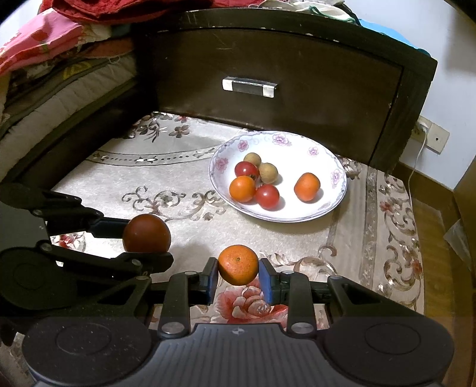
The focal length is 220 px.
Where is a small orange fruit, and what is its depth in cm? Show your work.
Location: (237, 261)
Edges: (238, 244), (238, 285)
Apparent span = 285 − 244 = 41 px
Actual span ≈ 2.6 cm
Distance = focal length × actual span / apparent span = 220 × 2.6 / 41 = 14.0 cm
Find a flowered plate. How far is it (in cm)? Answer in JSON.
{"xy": [296, 155], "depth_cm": 32.3}
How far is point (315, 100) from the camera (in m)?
0.294
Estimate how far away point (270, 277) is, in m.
0.098
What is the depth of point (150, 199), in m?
0.281
